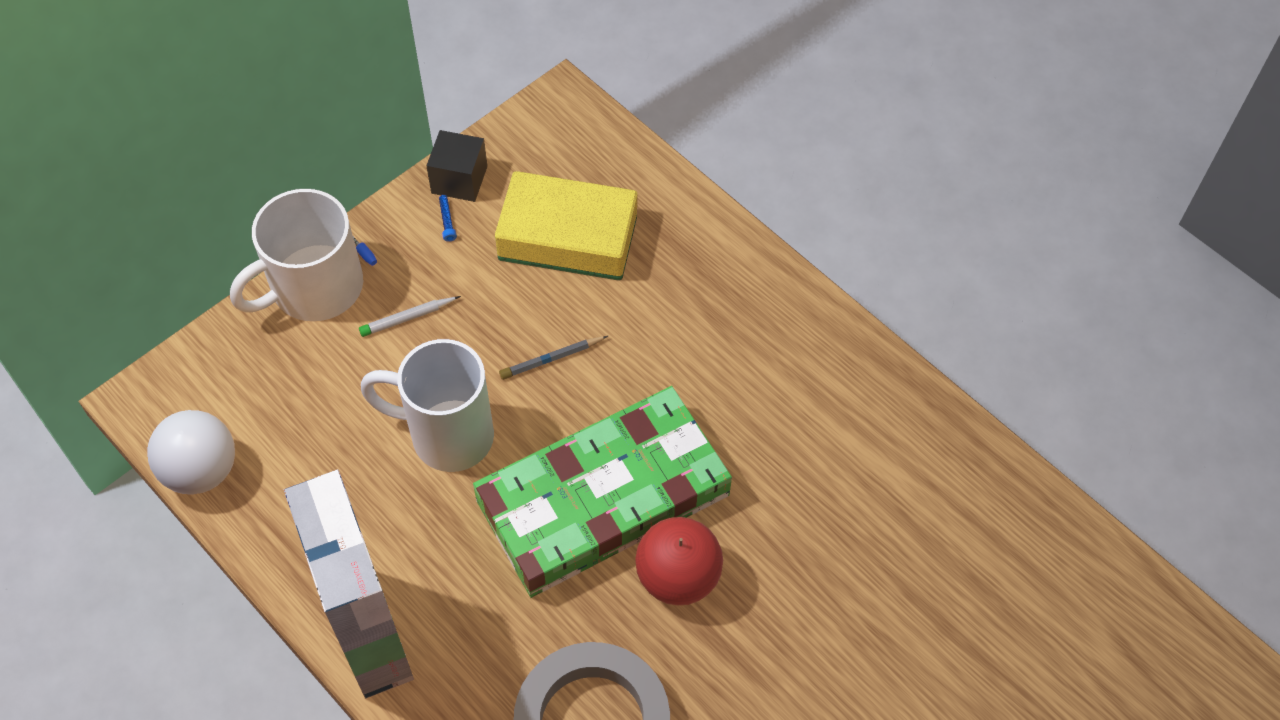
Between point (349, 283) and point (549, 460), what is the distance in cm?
24.4

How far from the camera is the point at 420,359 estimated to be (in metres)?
1.21

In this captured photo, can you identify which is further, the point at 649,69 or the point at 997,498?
the point at 649,69

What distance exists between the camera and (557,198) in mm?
1345

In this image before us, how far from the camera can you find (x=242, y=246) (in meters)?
1.79

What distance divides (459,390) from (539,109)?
1.046 ft

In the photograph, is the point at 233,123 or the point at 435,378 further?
the point at 233,123

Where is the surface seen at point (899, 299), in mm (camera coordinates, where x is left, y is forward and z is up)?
(-346, 2058, 81)

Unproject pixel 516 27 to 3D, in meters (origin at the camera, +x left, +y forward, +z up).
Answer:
(0.184, 2.295, 0.494)

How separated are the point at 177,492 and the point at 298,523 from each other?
0.754 feet

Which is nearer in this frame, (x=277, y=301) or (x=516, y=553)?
(x=516, y=553)

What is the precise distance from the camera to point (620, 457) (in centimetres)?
122.1

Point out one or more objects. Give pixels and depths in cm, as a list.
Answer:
- bolt (447, 220): 136.7 cm
- ball (191, 452): 119.1 cm

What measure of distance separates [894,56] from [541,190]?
107.4cm

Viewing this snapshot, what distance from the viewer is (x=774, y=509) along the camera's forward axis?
4.064 feet

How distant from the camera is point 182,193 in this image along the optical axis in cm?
165.0

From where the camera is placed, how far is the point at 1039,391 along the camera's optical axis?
198.9 cm

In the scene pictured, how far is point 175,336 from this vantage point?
1.31 metres
